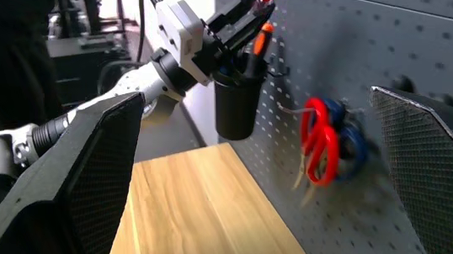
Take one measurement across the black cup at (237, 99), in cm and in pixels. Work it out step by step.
True size ≈ 6.1 cm
Edges: (215, 101), (258, 99)
Size in pixels = sqrt((258 - 215)^2 + (101 - 99)^2) = 43 px
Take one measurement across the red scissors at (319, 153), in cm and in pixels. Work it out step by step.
True size ≈ 9.5 cm
Edges: (319, 99), (319, 185)
Size in pixels = 185 - 99 = 86 px
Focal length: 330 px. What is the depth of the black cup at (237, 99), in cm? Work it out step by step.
Distance from the camera = focal length * true size / size in pixels = 330 * 6.1 / 43 = 46.8 cm
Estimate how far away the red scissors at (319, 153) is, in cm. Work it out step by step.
Distance from the camera = focal length * true size / size in pixels = 330 * 9.5 / 86 = 36.5 cm
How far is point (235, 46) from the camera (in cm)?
38.4
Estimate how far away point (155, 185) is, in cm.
66.5
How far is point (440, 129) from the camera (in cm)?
7.2
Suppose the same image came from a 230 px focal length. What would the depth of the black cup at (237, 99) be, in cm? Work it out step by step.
Distance from the camera = focal length * true size / size in pixels = 230 * 6.1 / 43 = 32.6 cm
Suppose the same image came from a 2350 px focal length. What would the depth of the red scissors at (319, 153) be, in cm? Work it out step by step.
Distance from the camera = focal length * true size / size in pixels = 2350 * 9.5 / 86 = 259.6 cm
